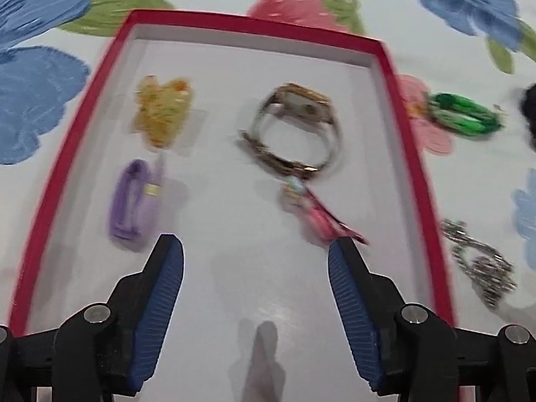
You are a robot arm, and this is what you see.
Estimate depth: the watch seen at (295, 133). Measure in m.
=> 0.249 m.
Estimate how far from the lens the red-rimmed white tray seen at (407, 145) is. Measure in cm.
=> 23.1 cm.
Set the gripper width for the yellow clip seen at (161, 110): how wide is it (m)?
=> 0.034 m.
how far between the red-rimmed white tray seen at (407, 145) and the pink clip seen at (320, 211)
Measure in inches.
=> 3.3 in.
